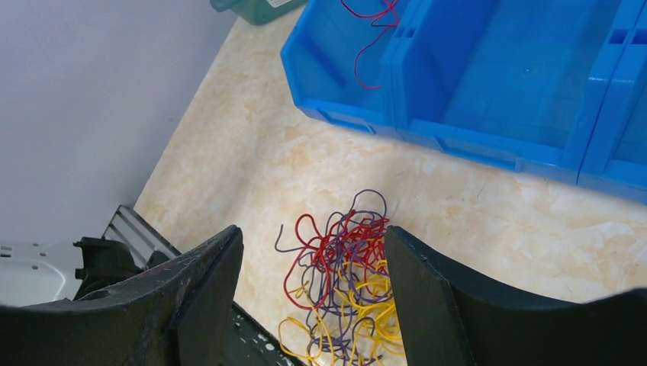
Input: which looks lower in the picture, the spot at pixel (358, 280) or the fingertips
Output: the spot at pixel (358, 280)
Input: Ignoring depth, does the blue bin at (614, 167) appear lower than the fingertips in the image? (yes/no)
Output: no
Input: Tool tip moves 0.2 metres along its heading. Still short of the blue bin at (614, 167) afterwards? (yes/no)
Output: no
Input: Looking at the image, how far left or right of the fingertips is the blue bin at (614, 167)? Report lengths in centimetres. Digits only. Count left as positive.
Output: -19.9
